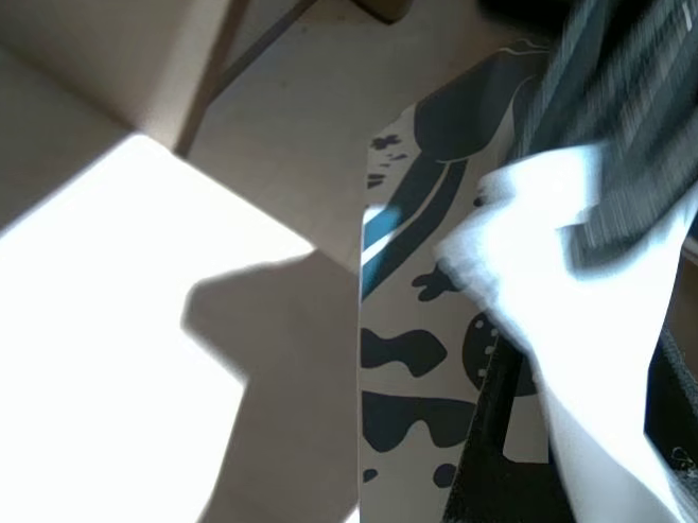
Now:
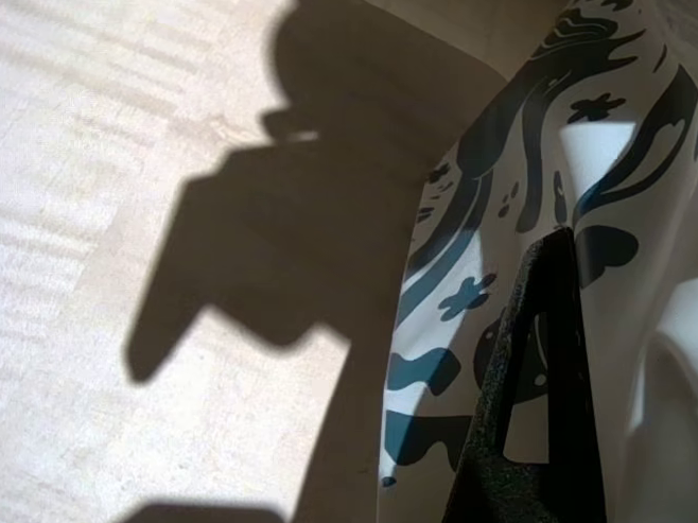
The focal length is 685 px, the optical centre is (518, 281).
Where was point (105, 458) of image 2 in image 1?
out of view
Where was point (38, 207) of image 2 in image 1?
[34, 461]
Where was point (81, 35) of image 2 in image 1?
[119, 291]
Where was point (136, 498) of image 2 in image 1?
out of view
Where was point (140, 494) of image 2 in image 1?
out of view
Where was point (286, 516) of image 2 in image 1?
out of view
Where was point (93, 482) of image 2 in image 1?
out of view
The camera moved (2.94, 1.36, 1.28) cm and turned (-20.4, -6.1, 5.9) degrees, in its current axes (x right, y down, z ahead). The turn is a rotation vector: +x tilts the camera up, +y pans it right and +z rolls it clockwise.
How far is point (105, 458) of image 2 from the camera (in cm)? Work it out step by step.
In image 1: out of view, so can't triangulate
Depth by eye ≈ 19.0 cm
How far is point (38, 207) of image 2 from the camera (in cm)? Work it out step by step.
In image 1: (34, 461)
Lens distortion: too large to triangulate
Depth by eye ≈ 20.3 cm
